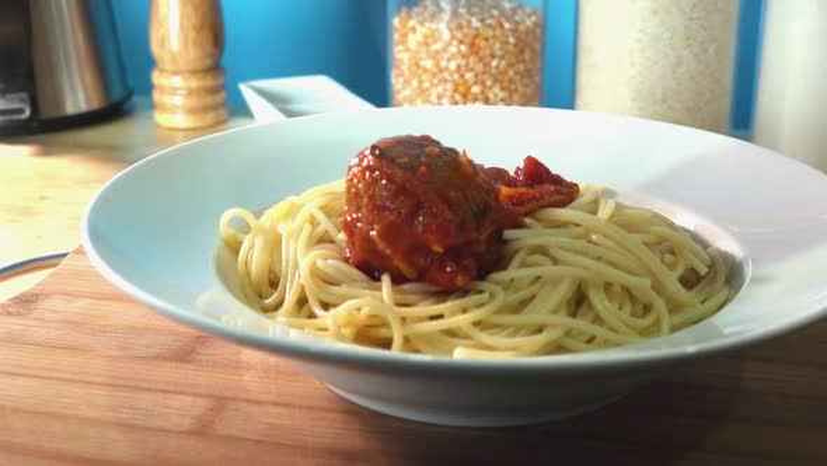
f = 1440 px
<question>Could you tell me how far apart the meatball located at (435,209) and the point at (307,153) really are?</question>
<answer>131 millimeters</answer>
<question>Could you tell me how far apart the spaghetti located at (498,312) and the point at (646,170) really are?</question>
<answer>112 millimeters</answer>
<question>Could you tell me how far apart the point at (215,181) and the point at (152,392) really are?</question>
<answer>106 millimeters</answer>
